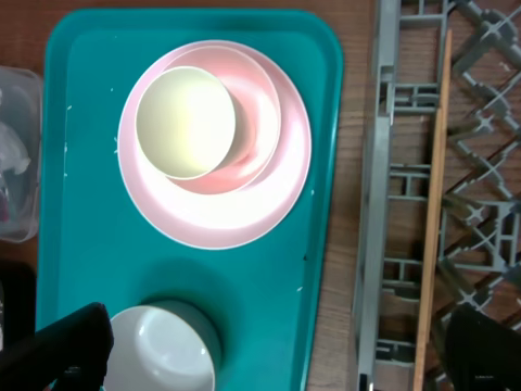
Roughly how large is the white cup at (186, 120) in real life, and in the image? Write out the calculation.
Real size ≈ 7.7 cm
Endpoints: (186, 66), (186, 179)
Size in pixels = 179 - 66 = 113 px
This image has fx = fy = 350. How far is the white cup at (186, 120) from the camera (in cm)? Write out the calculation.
Depth = focal length * real size / size in pixels = 350 * 7.7 / 113 = 23.8 cm
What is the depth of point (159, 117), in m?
0.247
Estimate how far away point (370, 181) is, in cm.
20.9
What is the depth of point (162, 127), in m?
0.248
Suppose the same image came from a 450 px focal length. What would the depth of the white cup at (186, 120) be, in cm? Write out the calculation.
Depth = focal length * real size / size in pixels = 450 * 7.7 / 113 = 30.7 cm
